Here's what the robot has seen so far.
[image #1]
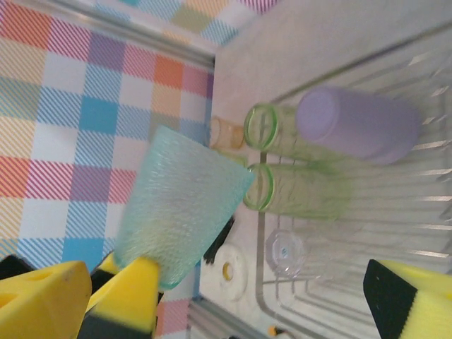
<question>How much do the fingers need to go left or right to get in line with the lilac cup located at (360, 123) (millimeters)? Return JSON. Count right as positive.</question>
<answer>{"right_mm": 139}</answer>
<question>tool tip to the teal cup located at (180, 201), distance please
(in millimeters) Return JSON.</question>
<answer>{"value_mm": 92}</answer>
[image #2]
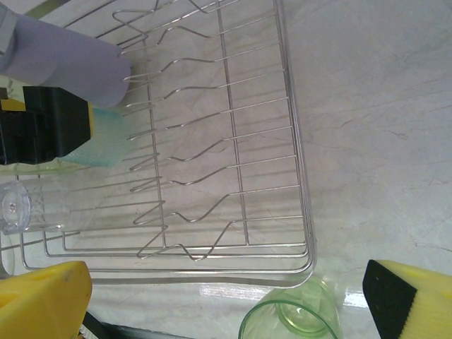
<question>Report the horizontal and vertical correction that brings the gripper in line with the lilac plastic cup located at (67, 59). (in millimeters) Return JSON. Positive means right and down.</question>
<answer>{"right_mm": -168, "down_mm": -49}</answer>
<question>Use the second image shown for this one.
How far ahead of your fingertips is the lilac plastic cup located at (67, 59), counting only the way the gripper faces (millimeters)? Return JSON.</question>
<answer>{"value_mm": 246}</answer>
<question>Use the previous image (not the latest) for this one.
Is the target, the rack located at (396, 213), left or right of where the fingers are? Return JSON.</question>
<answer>{"value": "right"}</answer>
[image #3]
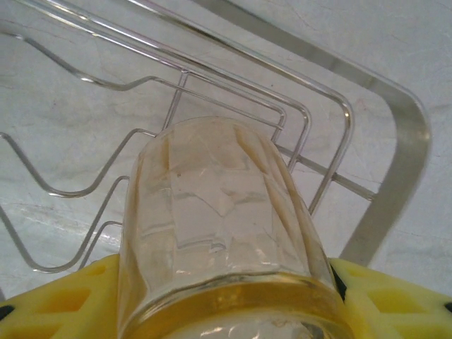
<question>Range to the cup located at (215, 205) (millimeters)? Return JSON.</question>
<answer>{"value_mm": 73}</answer>
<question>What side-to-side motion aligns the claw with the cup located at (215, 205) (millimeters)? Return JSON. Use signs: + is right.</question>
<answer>{"right_mm": -3}</answer>
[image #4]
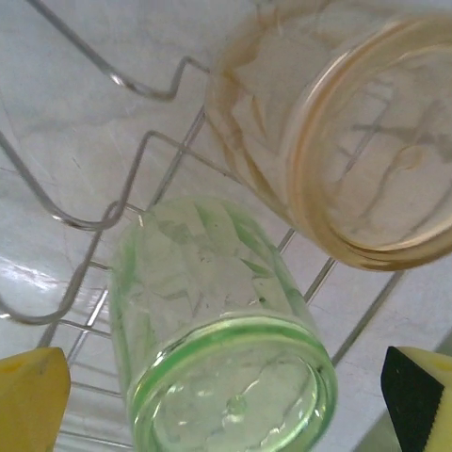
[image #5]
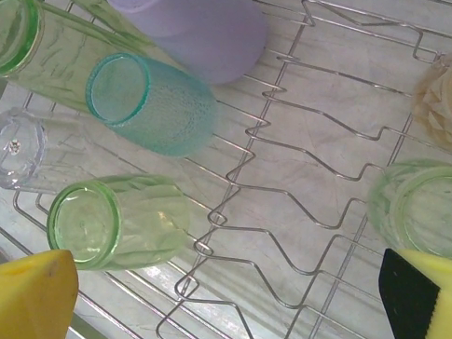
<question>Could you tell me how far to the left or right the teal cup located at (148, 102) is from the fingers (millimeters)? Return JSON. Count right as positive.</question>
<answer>{"right_mm": -53}</answer>
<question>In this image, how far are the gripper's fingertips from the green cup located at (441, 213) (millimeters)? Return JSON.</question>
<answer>{"value_mm": 158}</answer>
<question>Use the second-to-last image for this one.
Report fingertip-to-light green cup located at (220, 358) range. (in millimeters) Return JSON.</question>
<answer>{"value_mm": 5}</answer>
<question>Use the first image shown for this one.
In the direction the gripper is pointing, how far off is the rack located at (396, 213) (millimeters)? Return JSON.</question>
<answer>{"value_mm": 232}</answer>
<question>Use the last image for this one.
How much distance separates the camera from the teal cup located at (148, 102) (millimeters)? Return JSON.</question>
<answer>{"value_mm": 249}</answer>
